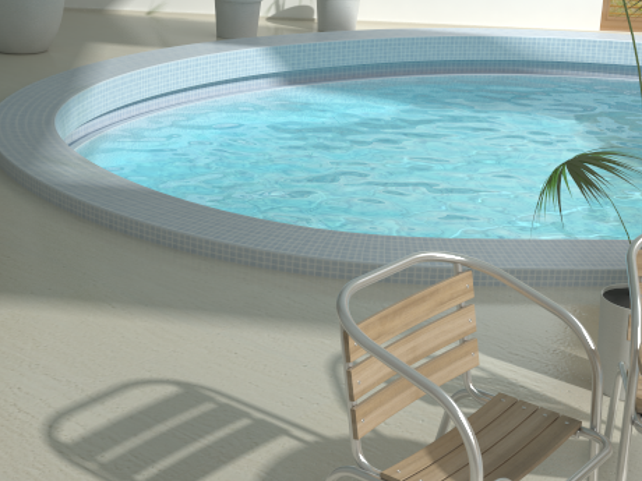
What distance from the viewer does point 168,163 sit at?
7267mm

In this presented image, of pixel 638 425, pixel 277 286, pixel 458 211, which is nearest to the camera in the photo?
pixel 638 425

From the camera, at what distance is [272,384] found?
4.03 m

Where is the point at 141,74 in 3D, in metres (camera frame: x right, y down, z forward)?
(-1.18, -1.09, 8.13)

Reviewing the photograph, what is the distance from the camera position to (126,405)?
152 inches

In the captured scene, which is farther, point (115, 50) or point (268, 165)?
point (115, 50)

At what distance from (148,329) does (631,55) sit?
7.02 m

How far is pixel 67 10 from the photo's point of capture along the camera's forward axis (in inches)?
417

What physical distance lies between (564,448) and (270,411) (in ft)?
2.95

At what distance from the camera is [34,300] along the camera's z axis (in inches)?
180

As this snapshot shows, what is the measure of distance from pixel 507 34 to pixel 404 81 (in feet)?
3.58

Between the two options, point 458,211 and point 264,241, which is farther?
point 458,211

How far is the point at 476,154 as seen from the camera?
7856mm

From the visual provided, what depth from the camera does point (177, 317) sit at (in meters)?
4.51

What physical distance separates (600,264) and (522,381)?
1.07 metres

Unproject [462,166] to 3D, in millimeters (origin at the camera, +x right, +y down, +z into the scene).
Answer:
(870, -455, 7557)

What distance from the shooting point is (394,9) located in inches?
427

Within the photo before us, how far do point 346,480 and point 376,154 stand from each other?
441cm

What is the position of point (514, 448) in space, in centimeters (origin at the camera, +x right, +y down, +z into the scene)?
(46, 49, 297)

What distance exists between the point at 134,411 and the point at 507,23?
7896mm

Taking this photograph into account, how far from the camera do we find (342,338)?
9.20 ft

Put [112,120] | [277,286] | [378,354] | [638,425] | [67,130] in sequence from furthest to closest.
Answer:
[112,120]
[67,130]
[277,286]
[638,425]
[378,354]
